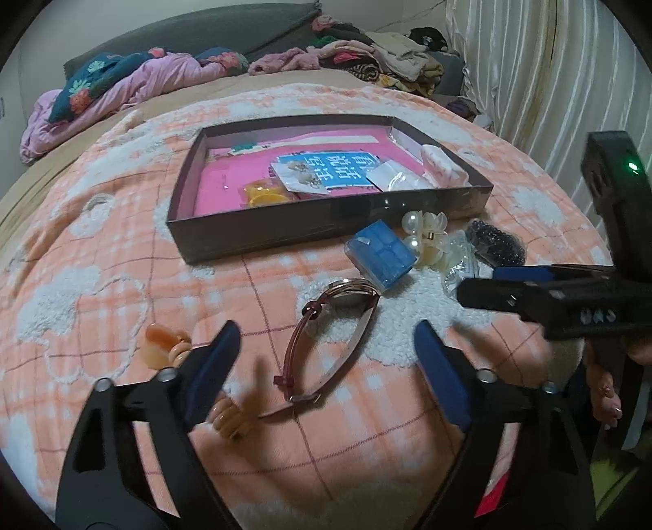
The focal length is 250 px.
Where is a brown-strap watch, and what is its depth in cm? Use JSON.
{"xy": [356, 291], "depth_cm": 15.4}
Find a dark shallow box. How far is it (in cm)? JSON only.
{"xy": [202, 238], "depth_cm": 15.9}
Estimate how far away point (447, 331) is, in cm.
15.3
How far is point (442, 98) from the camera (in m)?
1.32
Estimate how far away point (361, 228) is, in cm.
19.9
